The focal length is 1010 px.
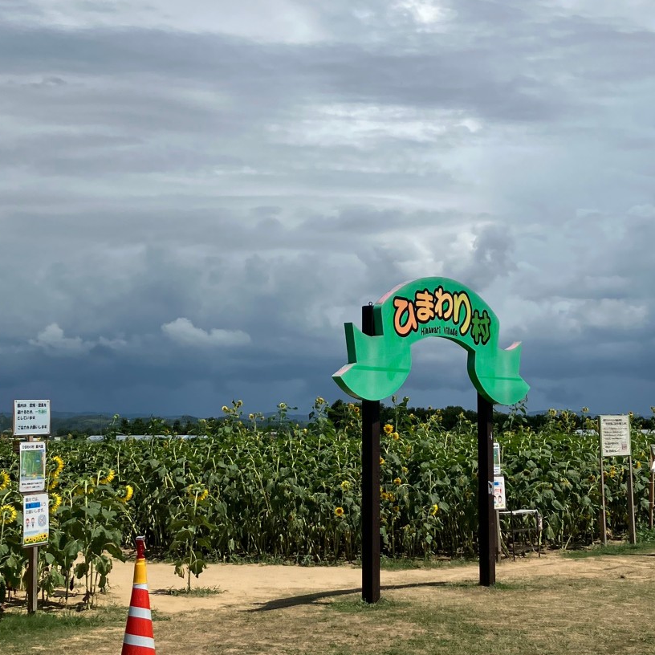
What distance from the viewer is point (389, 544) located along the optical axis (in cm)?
1454

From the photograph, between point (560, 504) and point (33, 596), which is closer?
point (33, 596)

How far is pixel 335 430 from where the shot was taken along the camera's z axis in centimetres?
1842

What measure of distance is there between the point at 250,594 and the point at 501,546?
4651mm

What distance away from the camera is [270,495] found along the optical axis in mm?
14598

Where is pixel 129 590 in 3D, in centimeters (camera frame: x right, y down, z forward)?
(-235, 312, 1197)

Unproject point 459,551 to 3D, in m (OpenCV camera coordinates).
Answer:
(1.94, 3.29, 14.82)

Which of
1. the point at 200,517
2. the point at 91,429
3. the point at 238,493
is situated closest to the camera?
the point at 200,517

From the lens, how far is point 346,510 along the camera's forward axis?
559 inches

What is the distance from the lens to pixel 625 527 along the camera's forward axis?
56.7 feet

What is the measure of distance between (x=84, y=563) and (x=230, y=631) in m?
2.02

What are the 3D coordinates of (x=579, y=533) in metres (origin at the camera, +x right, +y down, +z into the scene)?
(4.13, 3.37, 16.55)

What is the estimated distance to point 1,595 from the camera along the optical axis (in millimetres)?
9672

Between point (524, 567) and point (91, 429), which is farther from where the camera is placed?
point (91, 429)

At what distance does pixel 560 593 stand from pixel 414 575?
219 cm

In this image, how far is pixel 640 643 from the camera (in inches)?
346

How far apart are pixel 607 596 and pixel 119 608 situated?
17.5 ft

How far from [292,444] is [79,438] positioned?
7.22 meters

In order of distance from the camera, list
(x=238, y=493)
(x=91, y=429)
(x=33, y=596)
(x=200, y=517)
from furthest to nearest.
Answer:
(x=91, y=429)
(x=238, y=493)
(x=200, y=517)
(x=33, y=596)

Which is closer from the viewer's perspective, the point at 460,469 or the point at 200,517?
the point at 200,517

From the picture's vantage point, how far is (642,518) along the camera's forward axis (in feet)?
57.2

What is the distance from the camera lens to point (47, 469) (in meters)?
11.3

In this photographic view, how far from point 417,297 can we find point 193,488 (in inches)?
189
